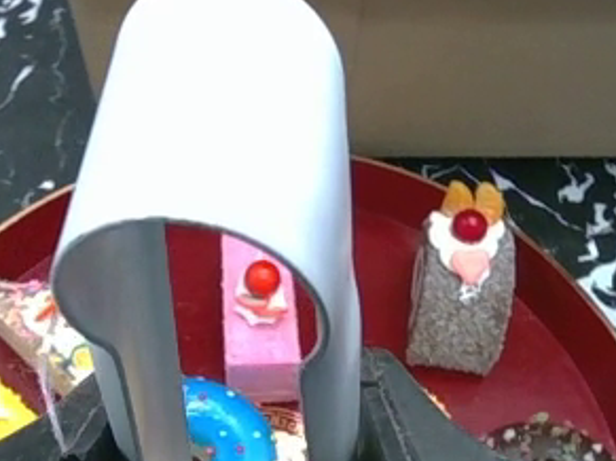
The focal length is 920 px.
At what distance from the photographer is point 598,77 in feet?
1.279

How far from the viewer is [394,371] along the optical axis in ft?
0.422

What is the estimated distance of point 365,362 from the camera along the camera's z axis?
0.431ft

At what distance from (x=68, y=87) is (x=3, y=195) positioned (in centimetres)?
7.2

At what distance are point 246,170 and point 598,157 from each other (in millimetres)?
404

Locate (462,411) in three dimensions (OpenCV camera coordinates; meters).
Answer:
(0.061, 0.072, 0.362)

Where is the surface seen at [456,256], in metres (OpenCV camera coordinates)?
(0.055, 0.010, 0.345)

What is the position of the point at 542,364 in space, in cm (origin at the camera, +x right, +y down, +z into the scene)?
(9.7, 5.6, 37.8)

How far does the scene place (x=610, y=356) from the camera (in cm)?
36.4

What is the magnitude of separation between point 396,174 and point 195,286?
0.100 m

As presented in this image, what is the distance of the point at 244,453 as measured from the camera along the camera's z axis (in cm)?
31.9

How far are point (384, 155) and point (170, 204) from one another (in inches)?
14.09

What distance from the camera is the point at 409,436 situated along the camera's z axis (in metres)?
0.100

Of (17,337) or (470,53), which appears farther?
(470,53)

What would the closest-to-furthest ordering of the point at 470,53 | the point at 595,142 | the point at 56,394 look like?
the point at 56,394, the point at 470,53, the point at 595,142

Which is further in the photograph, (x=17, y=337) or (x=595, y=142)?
(x=595, y=142)

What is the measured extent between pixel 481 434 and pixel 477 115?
0.459 ft

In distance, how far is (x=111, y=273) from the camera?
0.309 ft

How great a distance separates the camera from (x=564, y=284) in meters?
0.377

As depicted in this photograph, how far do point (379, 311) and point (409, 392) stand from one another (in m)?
0.276

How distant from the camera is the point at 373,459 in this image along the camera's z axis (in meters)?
0.105

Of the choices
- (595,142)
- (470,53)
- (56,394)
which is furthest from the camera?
(595,142)
